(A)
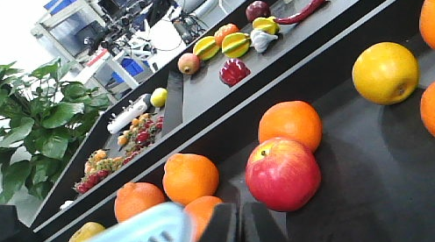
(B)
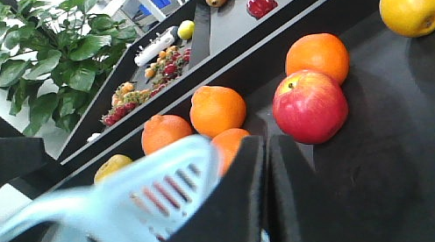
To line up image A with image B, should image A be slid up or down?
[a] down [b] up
b
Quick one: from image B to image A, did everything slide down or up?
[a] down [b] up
a
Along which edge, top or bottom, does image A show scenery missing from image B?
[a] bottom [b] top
b
